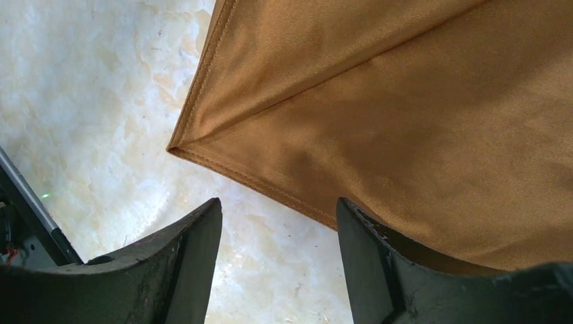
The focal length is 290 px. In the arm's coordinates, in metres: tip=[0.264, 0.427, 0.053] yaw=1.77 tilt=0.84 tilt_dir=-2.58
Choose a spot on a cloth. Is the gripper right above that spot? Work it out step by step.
Cloth: pixel (388, 104)
Going straight down, the gripper lands at: (298, 192)
Offset right in the picture: about 0.050 m
Offset up in the picture: about 0.051 m
Picture right, in the arm's axes = (cos(yaw), sin(yaw)) = (cos(1.77), sin(1.77)) = (-0.198, 0.980)
Picture up, in the arm's axes = (-sin(yaw), cos(yaw)) = (-0.980, -0.198)
Move = offset right * picture right + offset up * picture up = 0.050 * (-0.198, 0.980) + 0.051 * (-0.980, -0.198) = (-0.060, 0.039) m
Target = tip + move = (0.264, 0.427) + (-0.060, 0.039) = (0.204, 0.466) m
Length of the move = sqrt((-0.060)^2 + 0.039^2) = 0.072 m
Lined up (within 0.02 m)? 0.072 >= 0.02, so no
